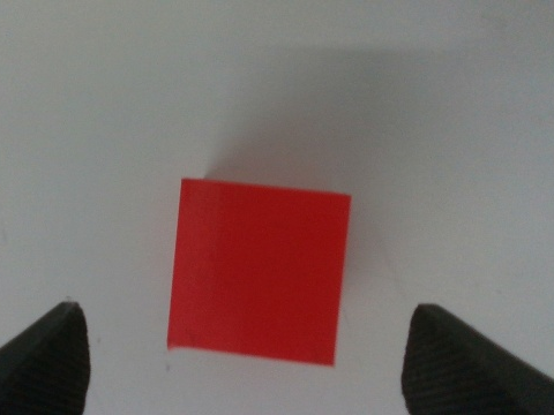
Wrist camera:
<question>I need the width of the red cube @ <260, 246>. Answer in a sentence.</question>
<answer>It measures about 0.051 m.</answer>
<question>Depth of the red cube @ <260, 246> from the viewer? Tell me briefly.</question>
<answer>Roughly 0.156 m from the viewpoint.</answer>
